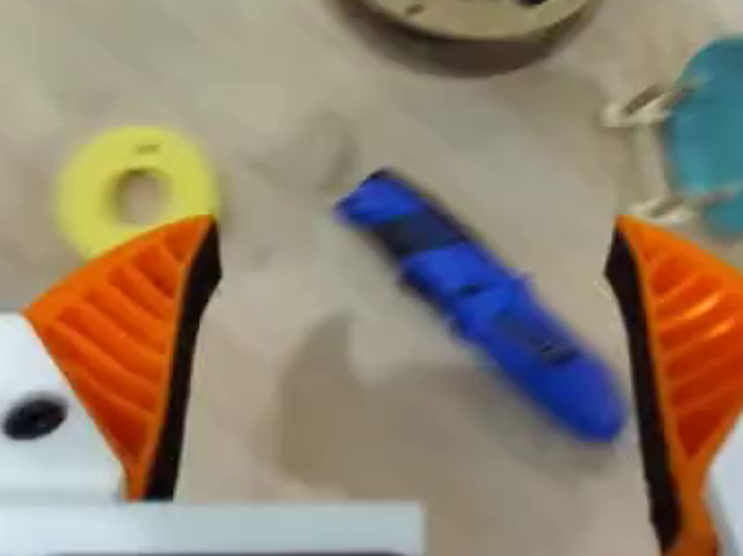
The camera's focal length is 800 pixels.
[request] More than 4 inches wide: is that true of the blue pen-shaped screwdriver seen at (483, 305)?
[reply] no
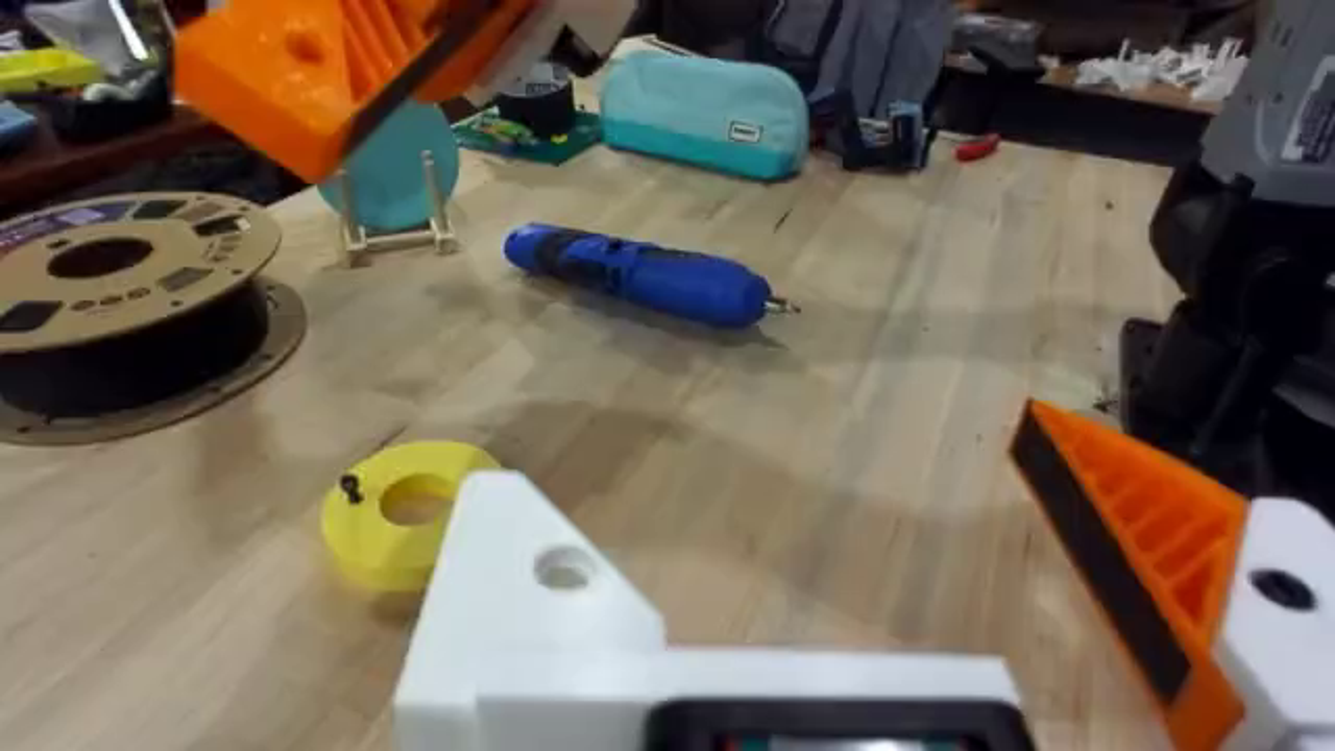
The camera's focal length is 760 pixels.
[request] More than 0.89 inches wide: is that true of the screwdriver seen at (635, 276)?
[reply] yes
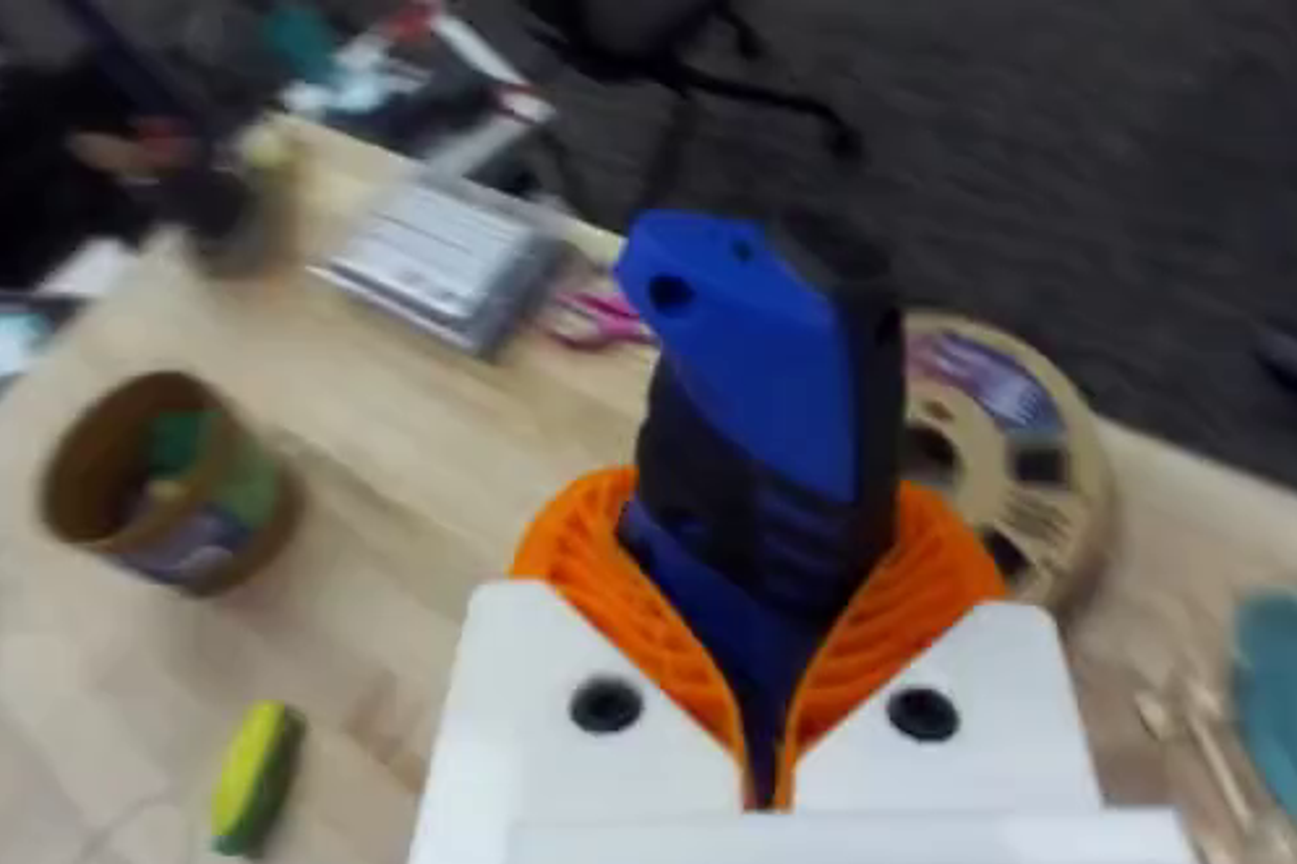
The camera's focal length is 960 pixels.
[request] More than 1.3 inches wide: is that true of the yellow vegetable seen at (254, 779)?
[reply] yes
